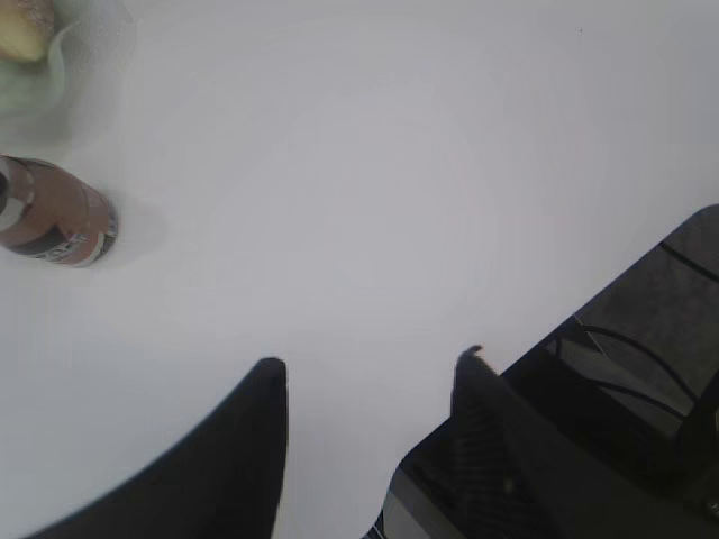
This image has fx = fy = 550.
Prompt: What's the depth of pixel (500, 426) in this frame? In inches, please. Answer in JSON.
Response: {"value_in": 3.5}

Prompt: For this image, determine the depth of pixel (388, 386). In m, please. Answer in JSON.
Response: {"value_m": 0.412}

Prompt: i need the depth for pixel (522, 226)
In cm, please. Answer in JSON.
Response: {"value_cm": 43.7}

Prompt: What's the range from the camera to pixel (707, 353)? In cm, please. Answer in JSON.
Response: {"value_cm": 138.5}

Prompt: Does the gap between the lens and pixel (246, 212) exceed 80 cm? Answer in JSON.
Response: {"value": false}

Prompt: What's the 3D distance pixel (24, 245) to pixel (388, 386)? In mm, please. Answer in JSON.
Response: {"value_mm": 256}

